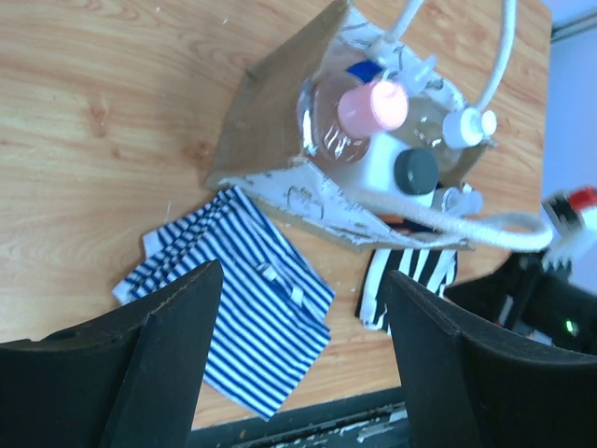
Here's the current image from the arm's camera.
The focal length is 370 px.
1. Which is closest to the pincers, the bag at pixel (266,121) or the pink cap at pixel (371,107)? Answer in JSON.
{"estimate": "pink cap"}
2. From the wrist camera view, how far is the white cap at pixel (469,123) from the fingertips? In inches, please. Answer in JSON.
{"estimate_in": 8.7}
3. What is the forward (approach-axis) distance from the jaw tips to the dark-capped white bottle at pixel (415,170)? In inches, please. Answer in JSON.
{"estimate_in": 4.7}
4. Is the dark-capped white bottle on the left or right of the gripper as seen in the photo? Answer in JSON.
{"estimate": "right"}
